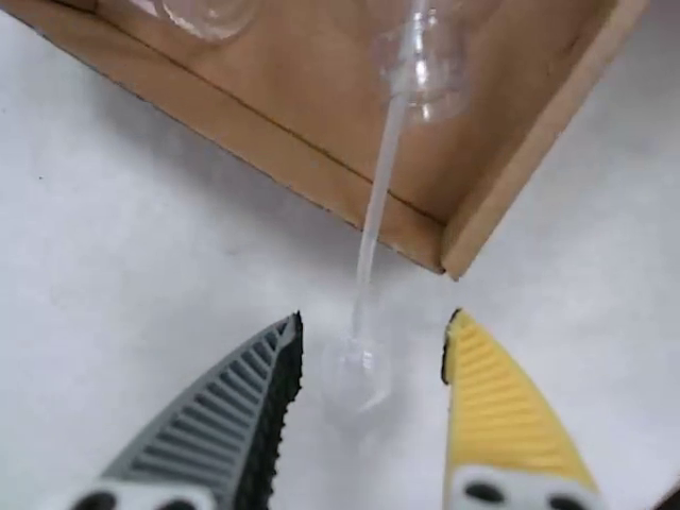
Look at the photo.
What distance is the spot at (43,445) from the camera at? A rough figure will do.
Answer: 0.21 meters
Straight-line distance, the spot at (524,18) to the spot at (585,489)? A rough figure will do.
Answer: 0.13 meters
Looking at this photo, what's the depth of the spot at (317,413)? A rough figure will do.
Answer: 0.18 meters
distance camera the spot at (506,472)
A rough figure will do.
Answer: 0.08 meters
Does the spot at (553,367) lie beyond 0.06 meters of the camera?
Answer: yes
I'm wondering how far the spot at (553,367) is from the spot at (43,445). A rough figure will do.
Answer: 0.22 meters
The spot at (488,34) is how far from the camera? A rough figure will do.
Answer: 0.15 meters
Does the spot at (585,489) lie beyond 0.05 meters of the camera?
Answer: yes
